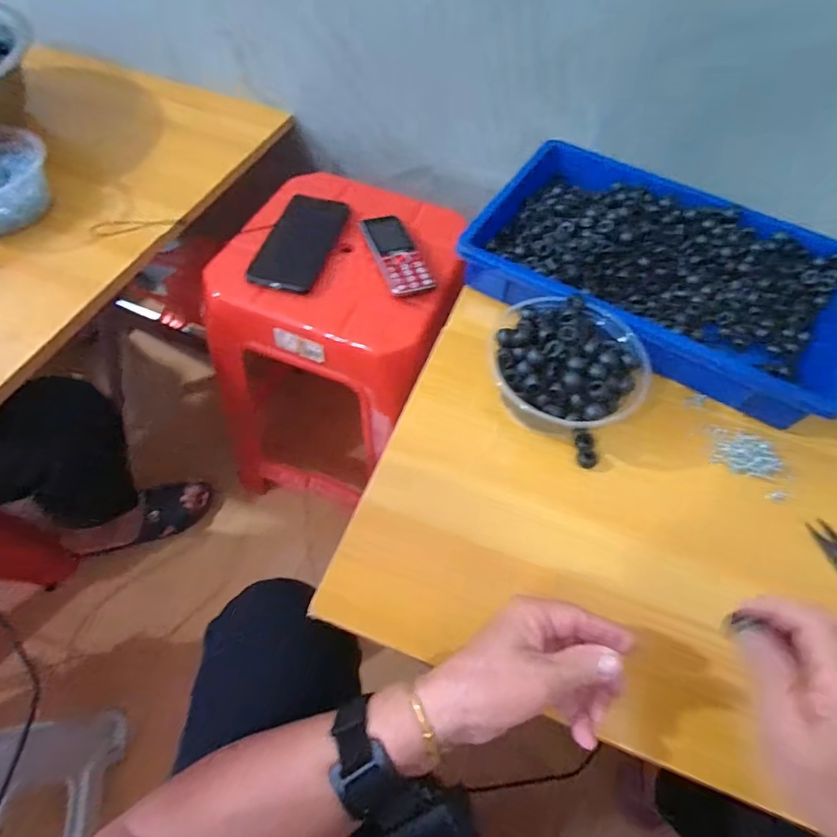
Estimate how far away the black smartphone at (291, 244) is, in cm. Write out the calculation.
Opposite edges: (322, 199), (273, 290)
Actual size across the line of sight ≈ 12.5 cm
Size in pixels = √((322 − 273)² + (290 − 199)²) = 103 px
Focal length ≈ 490 px
Distance from the camera = focal length × actual size / size in pixels = 490 × 12.5 / 103 = 59.5 cm
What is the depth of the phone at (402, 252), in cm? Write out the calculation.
Opposite edges: (378, 217), (416, 295)
Actual size across the line of sight ≈ 10.4 cm
Size in pixels = √((416 − 378)² + (295 − 217)²) = 87 px
Distance from the camera = focal length × actual size / size in pixels = 490 × 10.4 / 87 = 58.6 cm
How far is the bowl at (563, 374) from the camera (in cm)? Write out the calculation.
Opposite edges: (494, 370), (652, 370)
Actual size across the line of sight ≈ 14.0 cm
Size in pixels = 652 − 494 = 158 px
Distance from the camera = focal length × actual size / size in pixels = 490 × 14.0 / 158 = 43.4 cm
